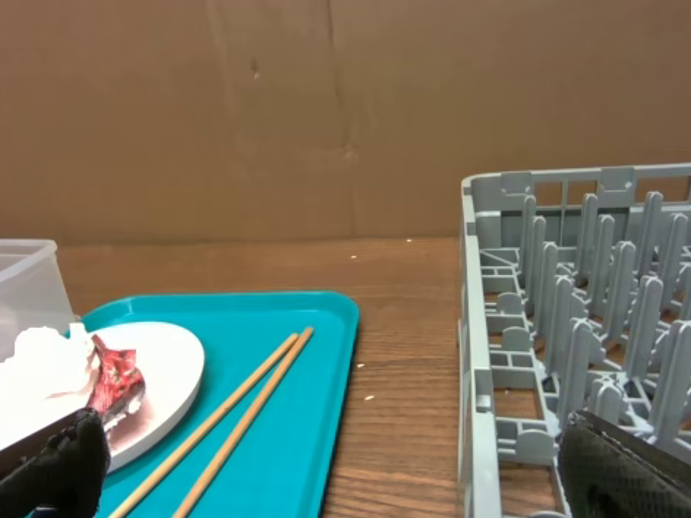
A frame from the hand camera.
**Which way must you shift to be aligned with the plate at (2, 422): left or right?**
left

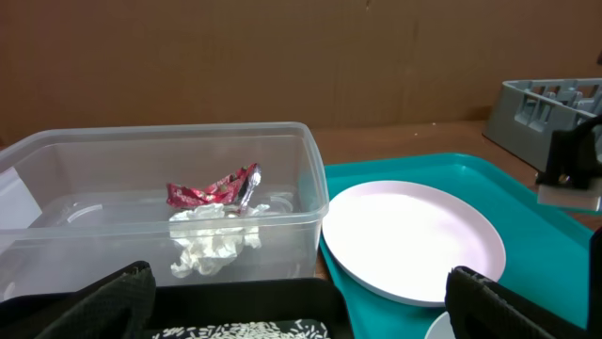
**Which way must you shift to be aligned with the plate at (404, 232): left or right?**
right

